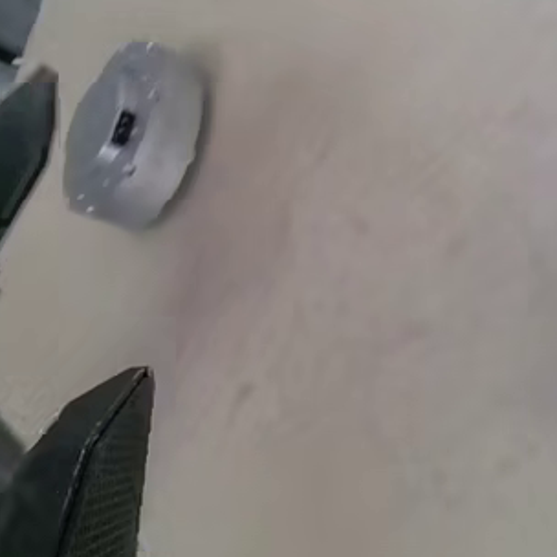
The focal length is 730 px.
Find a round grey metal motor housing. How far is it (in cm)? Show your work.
Pixel: (136, 134)
Opposite edges: (107, 220), (165, 46)
Apparent span = sqrt((165 - 107)^2 + (220 - 46)^2) = 183 px
True span ≈ 9.2 cm
Distance from the camera = focal length * true span / apparent span = 730 * 9.2 / 183 = 36.7 cm
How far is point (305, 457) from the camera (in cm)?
24.7
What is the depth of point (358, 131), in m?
0.277
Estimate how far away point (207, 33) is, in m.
0.388
